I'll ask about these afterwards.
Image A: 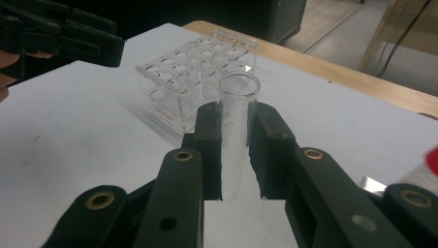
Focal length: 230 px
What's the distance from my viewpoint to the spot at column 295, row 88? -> Roughly 36.5 centimeters from the viewpoint.
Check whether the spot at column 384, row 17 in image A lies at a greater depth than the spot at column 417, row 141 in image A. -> Yes
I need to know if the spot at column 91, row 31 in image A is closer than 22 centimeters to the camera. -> Yes
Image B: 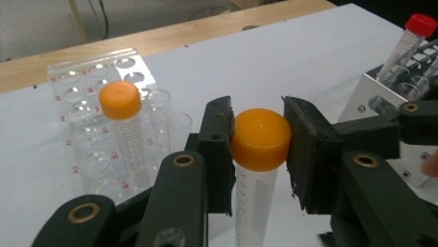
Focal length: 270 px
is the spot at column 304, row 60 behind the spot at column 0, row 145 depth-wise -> Yes
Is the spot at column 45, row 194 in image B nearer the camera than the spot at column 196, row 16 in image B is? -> Yes
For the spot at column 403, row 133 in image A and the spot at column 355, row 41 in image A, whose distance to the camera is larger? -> I think the spot at column 355, row 41 in image A.
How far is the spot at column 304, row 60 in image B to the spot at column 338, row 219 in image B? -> approx 35.3 centimeters
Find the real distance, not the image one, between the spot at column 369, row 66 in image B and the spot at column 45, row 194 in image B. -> Roughly 43.5 centimeters.
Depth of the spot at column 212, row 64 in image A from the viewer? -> I'd estimate 28.8 centimeters.
